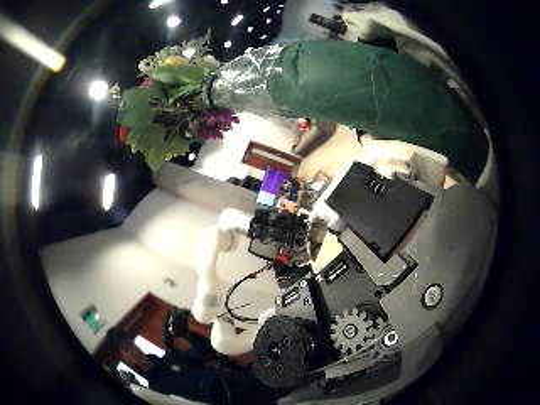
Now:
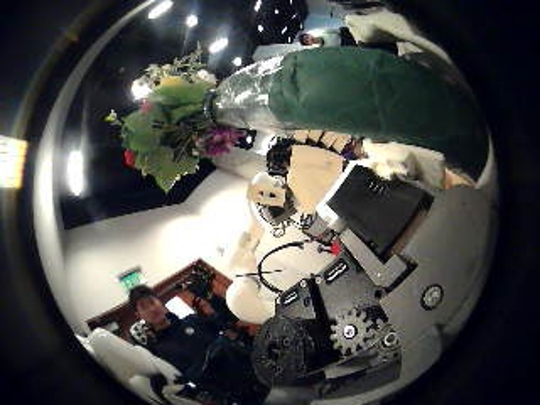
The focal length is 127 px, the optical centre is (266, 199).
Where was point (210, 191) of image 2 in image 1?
[150, 214]
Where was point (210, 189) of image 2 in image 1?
[150, 212]
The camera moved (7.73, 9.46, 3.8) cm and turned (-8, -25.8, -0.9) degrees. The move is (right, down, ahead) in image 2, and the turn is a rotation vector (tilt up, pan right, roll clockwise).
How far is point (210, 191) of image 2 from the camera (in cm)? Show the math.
In image 1: (150, 214)
Lens distortion: too large to triangulate
Estimated depth ≈ 285.7 cm
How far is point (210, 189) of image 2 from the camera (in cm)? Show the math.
In image 1: (150, 212)
Lens distortion: too large to triangulate
Estimated depth ≈ 288.8 cm
